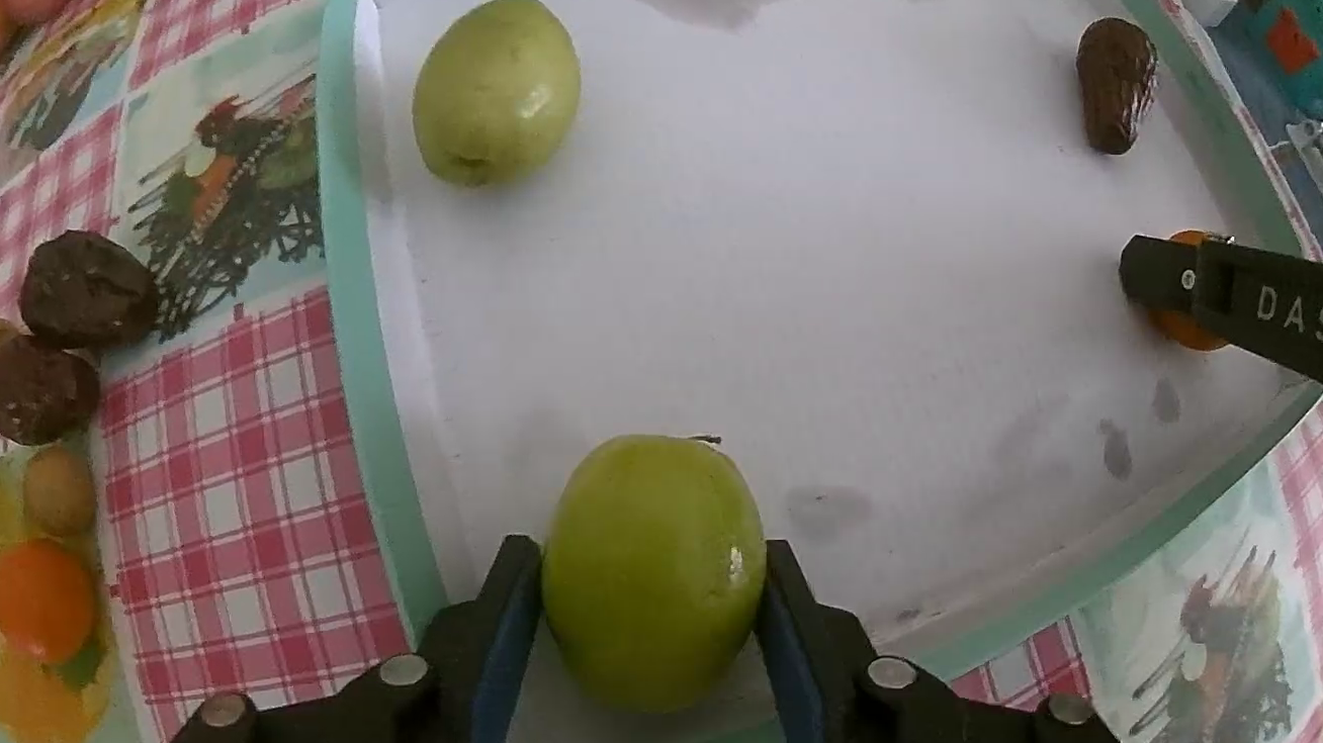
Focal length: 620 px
Would the small round orange tangerine located at (1171, 323) need a longer hook than the green fruit located at (654, 552) to pull it in to the camera? yes
Treated as a south-up map, would the small round orange tangerine located at (1171, 323) lie to the south of the green fruit located at (654, 552)? yes
Poking the green fruit located at (654, 552) so it drifts toward the small round orange tangerine located at (1171, 323): left or right side, as the camera sees it? left
If the box drawn around the small round orange tangerine located at (1171, 323) is expanded until it covers the green fruit located at (654, 552) too, which vertical edge of the box stays where it was, the left or right one? right
